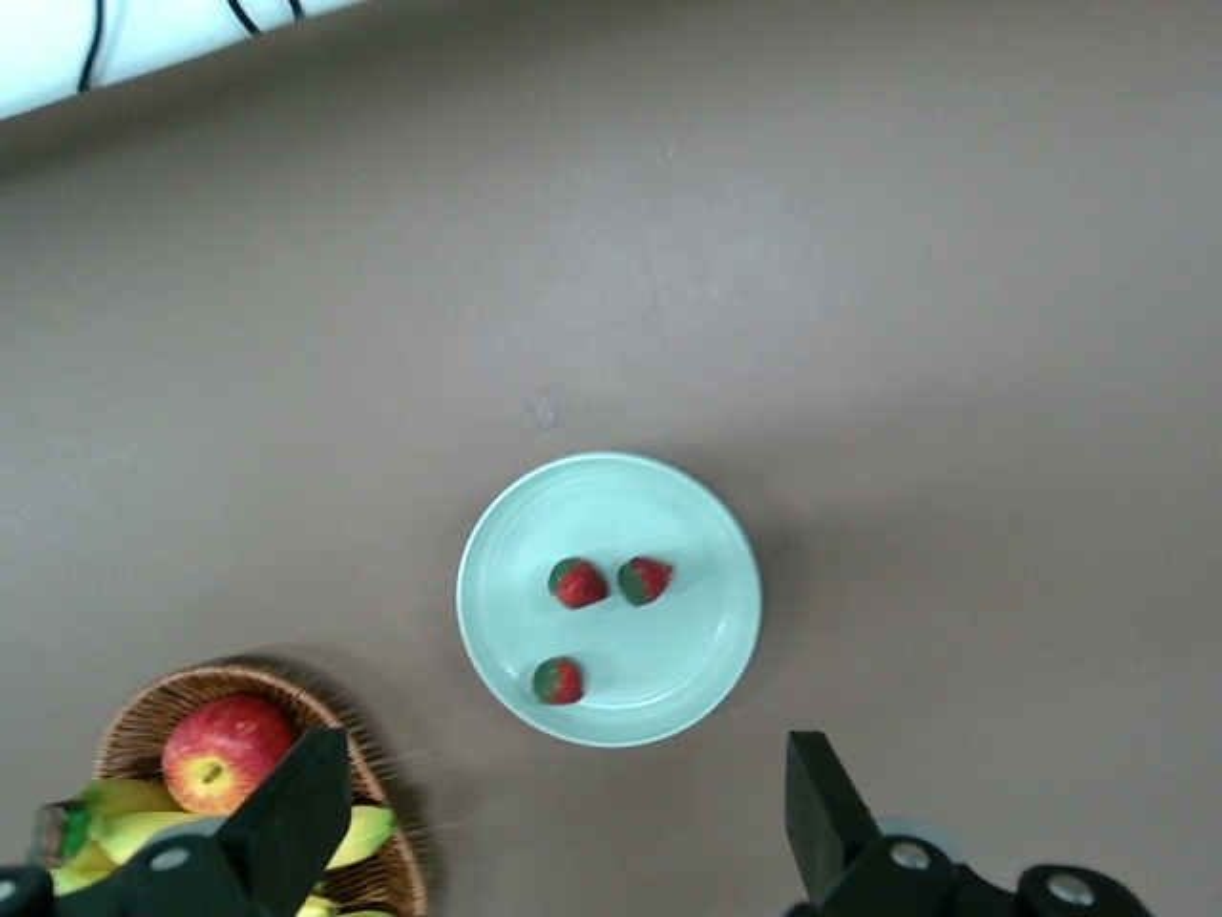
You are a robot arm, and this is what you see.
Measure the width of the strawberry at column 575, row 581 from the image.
31 millimeters
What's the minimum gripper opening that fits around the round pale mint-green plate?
198 millimeters
